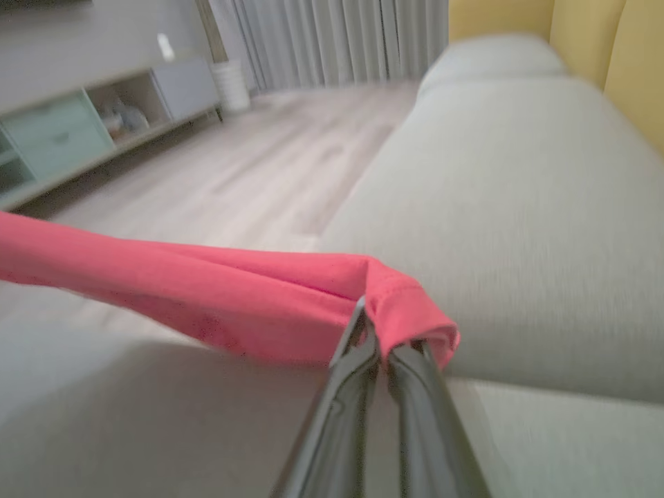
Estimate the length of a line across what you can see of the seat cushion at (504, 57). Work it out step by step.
Real size ≈ 52.6 cm
Edge pixels: (431, 68), (554, 51)
Apparent size = √((554 - 431)² + (68 - 51)²) = 124 px
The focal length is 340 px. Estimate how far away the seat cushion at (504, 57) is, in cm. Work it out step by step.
Distance = focal length · real size / apparent size = 340 · 52.6 / 124 = 144.2 cm
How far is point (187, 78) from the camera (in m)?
2.249
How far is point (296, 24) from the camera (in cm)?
300.2
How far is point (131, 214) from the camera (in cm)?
153.0
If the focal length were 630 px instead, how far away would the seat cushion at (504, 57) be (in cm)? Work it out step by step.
Distance = focal length · real size / apparent size = 630 · 52.6 / 124 = 267.2 cm
